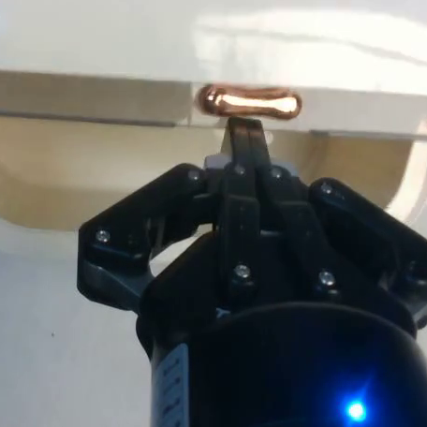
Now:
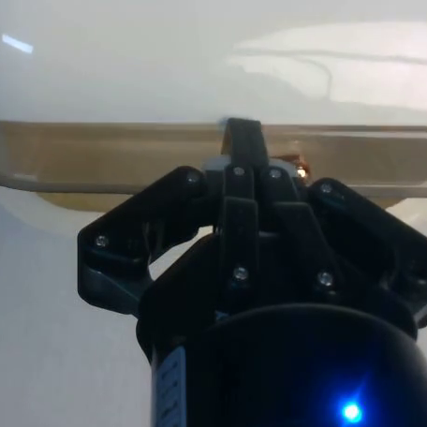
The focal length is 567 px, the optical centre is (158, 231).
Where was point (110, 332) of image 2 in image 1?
[55, 397]
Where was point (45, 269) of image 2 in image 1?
out of view
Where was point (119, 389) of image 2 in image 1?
out of view
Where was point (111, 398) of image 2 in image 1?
out of view
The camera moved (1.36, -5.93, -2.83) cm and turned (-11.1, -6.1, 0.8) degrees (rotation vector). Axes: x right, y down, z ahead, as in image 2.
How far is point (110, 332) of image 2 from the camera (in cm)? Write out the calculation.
Same point in image 1: (55, 397)
Lens distortion: small
With the camera's turn undone = (55, 397) rotated by (11.1, 6.1, -0.8) degrees = (121, 282)
Parallax in y = 282 - 332 = -50 px
Pixels from centre = 282 - 231 = 51 px
Depth = (focal length * move down - pixels from centre * move ahead) / parallax = (567 * (-5.93) - 51 * (-2.83)) / (-50) = (-3362.31 - (-144.33)) / (-50) = -3217.98 / (-50) = 64.4 cm
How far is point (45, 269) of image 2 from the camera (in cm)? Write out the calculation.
Same point in image 1: out of view, so can't triangulate
Estimated depth ~ 59.8 cm
